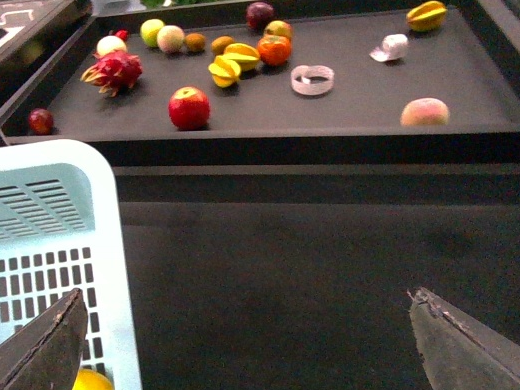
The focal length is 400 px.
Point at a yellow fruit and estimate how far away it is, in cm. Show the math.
Location: (425, 18)
Edges: (421, 4), (433, 28)
Size in pixels = √((433 - 421)² + (28 - 4)²) = 27 px
True size ≈ 6.9 cm
Depth = focal length × true size / size in pixels = 400 × 6.9 / 27 = 102.2 cm
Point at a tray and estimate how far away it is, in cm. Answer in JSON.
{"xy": [494, 111], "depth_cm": 77.4}
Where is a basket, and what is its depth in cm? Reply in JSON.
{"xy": [3, 228], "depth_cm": 40.4}
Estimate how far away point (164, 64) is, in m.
1.14
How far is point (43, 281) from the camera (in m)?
0.45
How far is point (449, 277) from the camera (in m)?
0.55
